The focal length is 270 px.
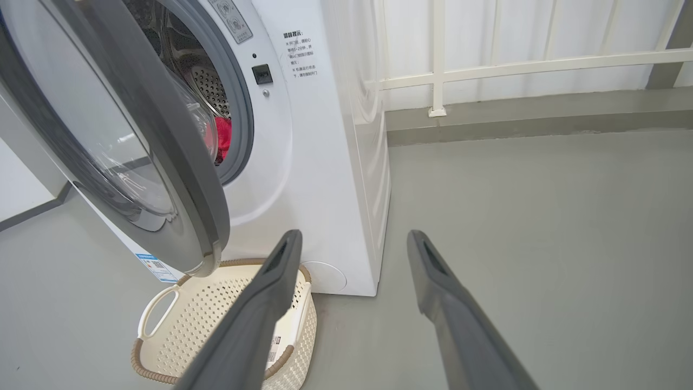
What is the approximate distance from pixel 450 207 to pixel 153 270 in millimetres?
838

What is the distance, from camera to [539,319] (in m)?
0.493

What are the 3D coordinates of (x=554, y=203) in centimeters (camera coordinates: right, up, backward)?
(57.8, 3.8, -71.8)

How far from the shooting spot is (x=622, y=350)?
0.422 m

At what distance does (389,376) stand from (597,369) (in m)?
0.341

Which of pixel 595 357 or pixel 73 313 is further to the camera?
pixel 73 313

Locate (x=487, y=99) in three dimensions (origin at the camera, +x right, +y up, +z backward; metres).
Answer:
(0.669, 0.553, -1.231)

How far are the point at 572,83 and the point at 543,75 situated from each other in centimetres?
13.0

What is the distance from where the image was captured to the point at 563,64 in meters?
0.989

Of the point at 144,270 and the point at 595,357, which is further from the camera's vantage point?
the point at 144,270

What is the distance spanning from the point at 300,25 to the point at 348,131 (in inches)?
5.04

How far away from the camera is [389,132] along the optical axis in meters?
1.148

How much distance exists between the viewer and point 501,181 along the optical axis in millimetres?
842

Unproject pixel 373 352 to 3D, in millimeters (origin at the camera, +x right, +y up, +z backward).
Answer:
(54, -257, -505)

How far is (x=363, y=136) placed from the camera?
0.437 metres

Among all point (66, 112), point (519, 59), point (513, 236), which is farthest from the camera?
point (519, 59)

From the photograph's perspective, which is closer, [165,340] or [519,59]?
[165,340]

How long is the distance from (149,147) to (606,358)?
0.687 meters

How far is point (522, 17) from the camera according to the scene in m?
0.954

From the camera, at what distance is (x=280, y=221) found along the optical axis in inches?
18.54

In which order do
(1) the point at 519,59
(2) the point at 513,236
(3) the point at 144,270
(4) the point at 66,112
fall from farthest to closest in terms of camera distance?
(1) the point at 519,59 > (3) the point at 144,270 > (2) the point at 513,236 > (4) the point at 66,112

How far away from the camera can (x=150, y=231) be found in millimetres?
428

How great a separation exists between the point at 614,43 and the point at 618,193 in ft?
2.199
